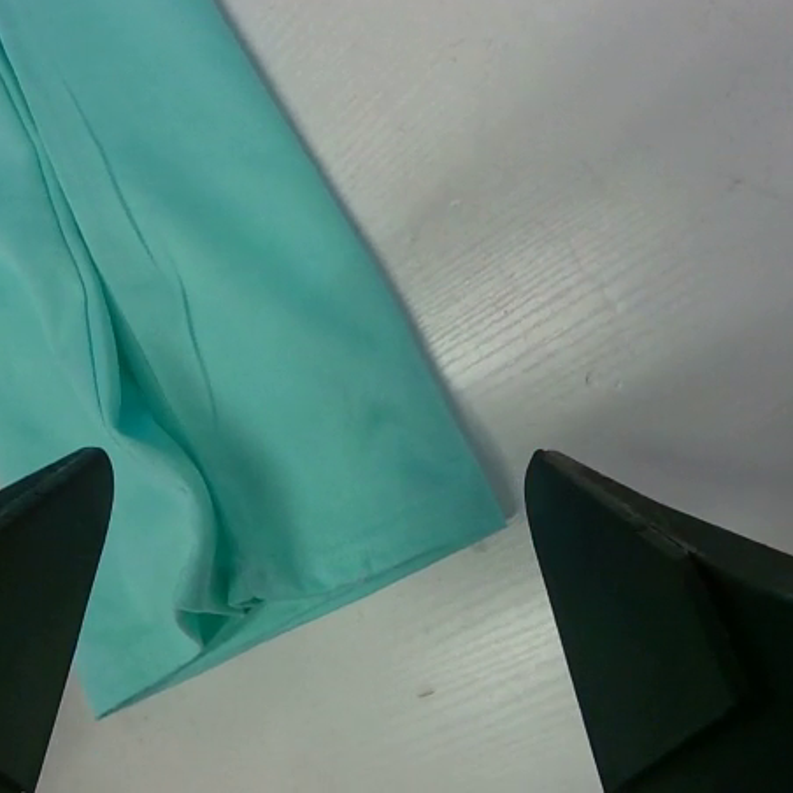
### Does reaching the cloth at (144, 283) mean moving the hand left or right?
left

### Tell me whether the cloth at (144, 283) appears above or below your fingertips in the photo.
above

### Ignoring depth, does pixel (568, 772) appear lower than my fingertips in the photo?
yes

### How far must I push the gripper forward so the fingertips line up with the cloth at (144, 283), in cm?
12.6 cm

